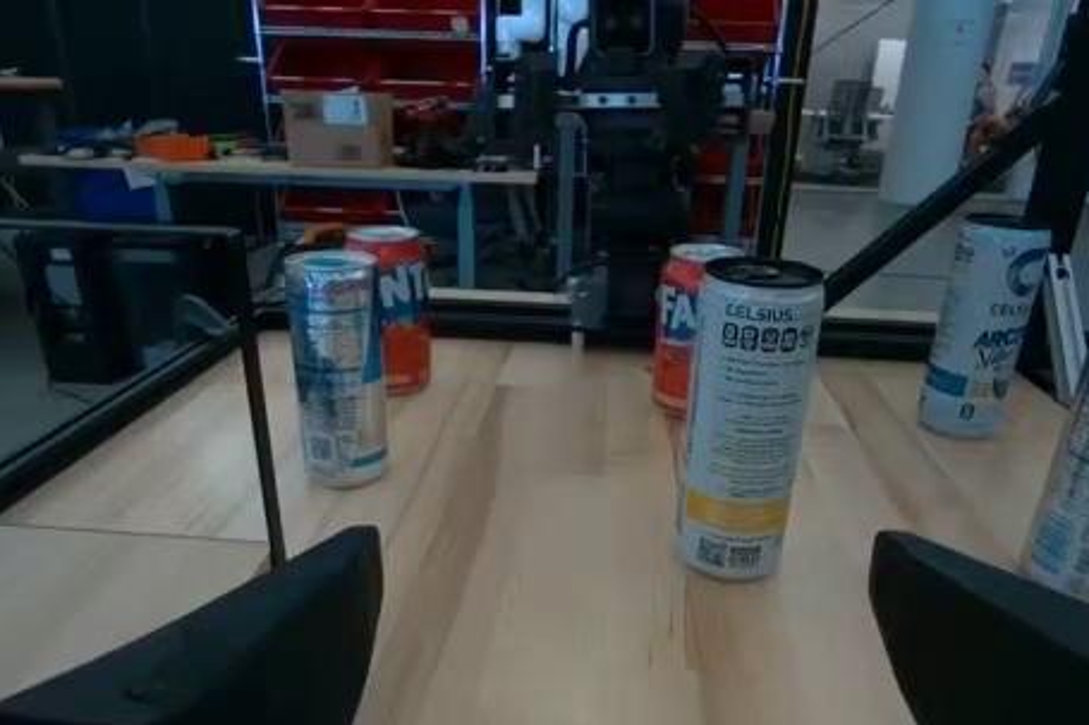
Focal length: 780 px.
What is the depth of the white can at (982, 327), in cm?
54.4
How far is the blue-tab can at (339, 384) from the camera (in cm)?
47.0
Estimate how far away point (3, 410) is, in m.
2.530
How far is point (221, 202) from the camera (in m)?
3.011
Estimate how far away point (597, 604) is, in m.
0.383
